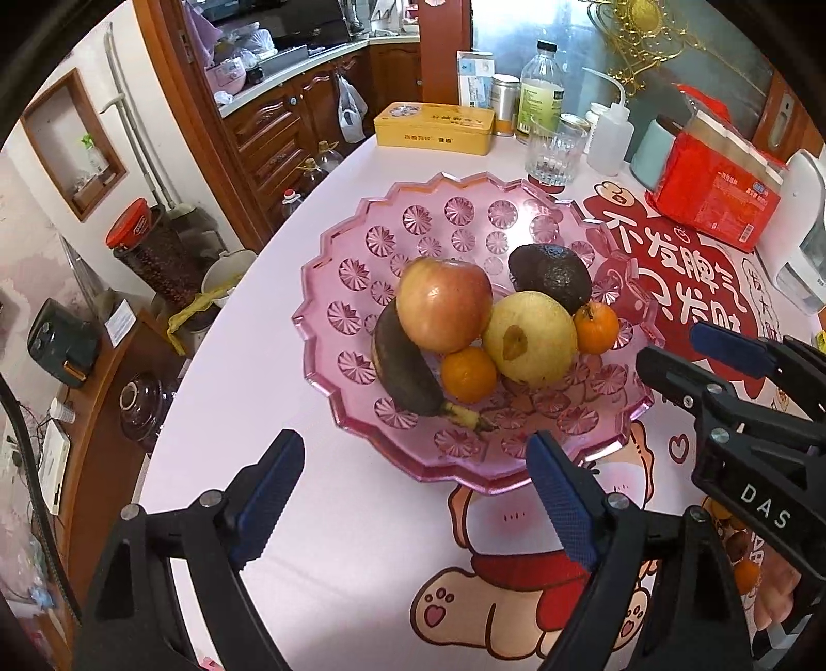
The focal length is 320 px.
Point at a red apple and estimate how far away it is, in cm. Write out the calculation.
Position in the image: (444, 305)
Edges: (436, 354), (449, 260)
Apparent size = sqrt((449 - 436)^2 + (354 - 260)^2) = 95 px
Actual size ≈ 6.0 cm
Depth = focal length * actual size / apparent size = 320 * 6.0 / 95 = 20.2 cm
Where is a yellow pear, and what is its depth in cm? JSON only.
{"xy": [531, 338], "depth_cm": 19.7}
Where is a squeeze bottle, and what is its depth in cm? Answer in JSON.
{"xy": [612, 132], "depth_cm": 32.8}
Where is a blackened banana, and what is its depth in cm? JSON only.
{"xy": [402, 369], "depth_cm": 20.2}
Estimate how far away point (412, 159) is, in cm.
41.1
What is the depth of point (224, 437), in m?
0.238
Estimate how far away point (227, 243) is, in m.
1.122
